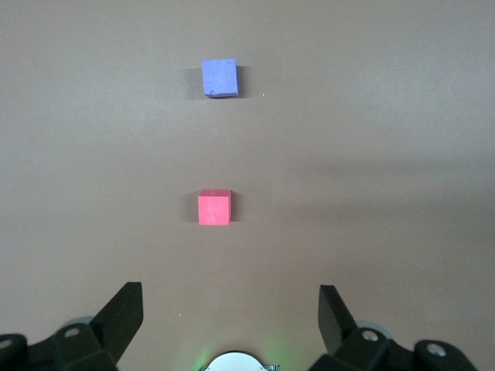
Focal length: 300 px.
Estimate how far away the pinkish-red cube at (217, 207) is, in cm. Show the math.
Actual size ≈ 6.4 cm
Opposite edges: (198, 207), (230, 207)
Size in the image = 230 − 198 = 32 px
Distance from the camera = focal length × actual size / size in the image = 300 × 6.4 / 32 = 60.0 cm
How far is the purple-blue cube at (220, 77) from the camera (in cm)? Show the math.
Actual size ≈ 6.3 cm
Opposite edges: (201, 79), (236, 77)
Size in the image = √((236 − 201)² + (79 − 77)²) = 35 px
Distance from the camera = focal length × actual size / size in the image = 300 × 6.3 / 35 = 54.0 cm
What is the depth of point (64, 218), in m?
0.652
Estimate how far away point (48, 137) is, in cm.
61.6
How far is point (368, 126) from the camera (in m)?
0.613
